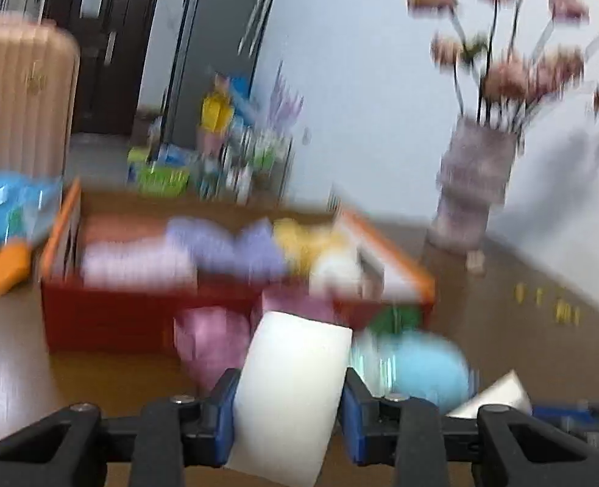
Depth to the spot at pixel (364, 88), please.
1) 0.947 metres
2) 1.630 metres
2
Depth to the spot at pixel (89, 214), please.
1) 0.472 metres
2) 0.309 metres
1
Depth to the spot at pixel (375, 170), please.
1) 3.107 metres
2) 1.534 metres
2
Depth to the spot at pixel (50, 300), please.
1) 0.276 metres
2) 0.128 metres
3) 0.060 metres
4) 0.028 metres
1
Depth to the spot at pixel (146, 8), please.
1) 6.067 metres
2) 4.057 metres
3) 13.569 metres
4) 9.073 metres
2
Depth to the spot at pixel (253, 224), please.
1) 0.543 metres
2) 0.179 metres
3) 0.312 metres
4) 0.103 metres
1
